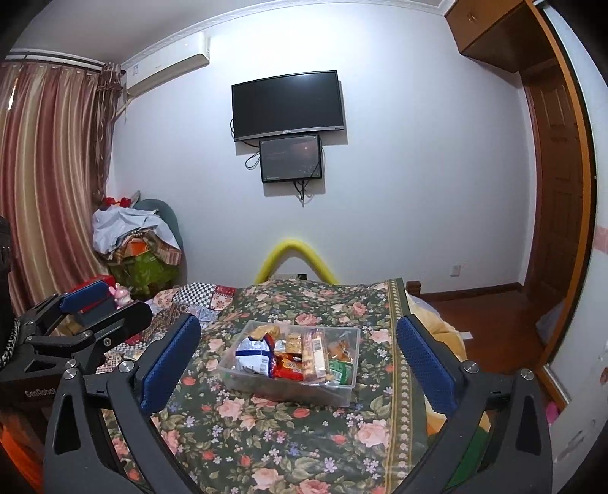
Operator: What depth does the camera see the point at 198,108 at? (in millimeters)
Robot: 1425 millimeters
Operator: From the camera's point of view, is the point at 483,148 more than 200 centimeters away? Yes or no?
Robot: No
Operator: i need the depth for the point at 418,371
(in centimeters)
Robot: 8.7 centimeters
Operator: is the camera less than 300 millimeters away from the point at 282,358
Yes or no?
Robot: No
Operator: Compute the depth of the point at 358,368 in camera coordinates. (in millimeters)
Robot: 437 millimeters
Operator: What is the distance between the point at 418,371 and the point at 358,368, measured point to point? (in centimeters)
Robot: 40.4 centimeters
